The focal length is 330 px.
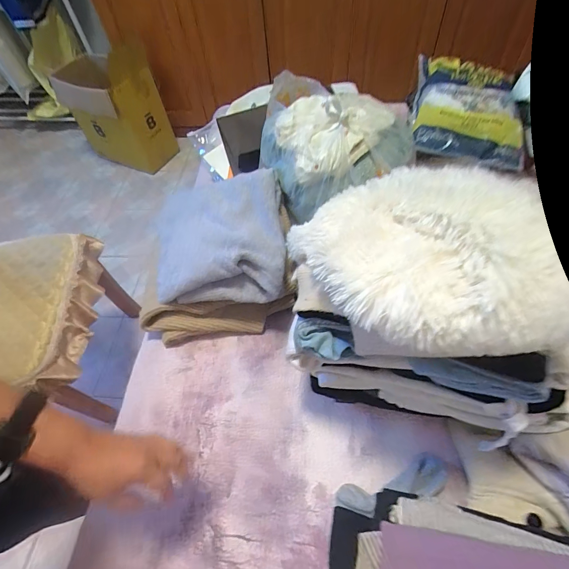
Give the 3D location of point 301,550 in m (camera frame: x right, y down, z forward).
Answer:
(0.025, 0.387, 0.484)

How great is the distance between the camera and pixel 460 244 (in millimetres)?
315

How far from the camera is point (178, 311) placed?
25.63 inches

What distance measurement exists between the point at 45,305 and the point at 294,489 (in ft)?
2.281

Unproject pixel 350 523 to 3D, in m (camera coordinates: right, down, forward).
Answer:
(0.097, 0.354, 0.491)

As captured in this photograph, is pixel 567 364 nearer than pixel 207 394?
Yes

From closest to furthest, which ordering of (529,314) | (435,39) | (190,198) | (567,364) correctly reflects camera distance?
(529,314) → (567,364) → (190,198) → (435,39)

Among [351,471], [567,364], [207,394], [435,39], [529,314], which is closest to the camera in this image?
[529,314]

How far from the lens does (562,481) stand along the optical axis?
1.427ft

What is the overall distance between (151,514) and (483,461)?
517 millimetres

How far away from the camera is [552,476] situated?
445 mm

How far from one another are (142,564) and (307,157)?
0.695 metres

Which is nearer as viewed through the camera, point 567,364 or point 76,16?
point 567,364

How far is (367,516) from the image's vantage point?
19.23 inches

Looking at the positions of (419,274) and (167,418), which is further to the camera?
(167,418)

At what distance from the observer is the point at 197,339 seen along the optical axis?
26.34 inches

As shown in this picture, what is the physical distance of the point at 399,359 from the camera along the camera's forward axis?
0.427m

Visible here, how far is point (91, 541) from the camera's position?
514 millimetres

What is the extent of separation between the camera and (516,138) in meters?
0.766

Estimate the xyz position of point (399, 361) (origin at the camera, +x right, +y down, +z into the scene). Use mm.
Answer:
(148, 100, 429)

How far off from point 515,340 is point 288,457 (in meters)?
0.405

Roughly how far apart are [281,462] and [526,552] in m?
0.328

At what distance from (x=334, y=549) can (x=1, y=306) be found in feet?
2.872
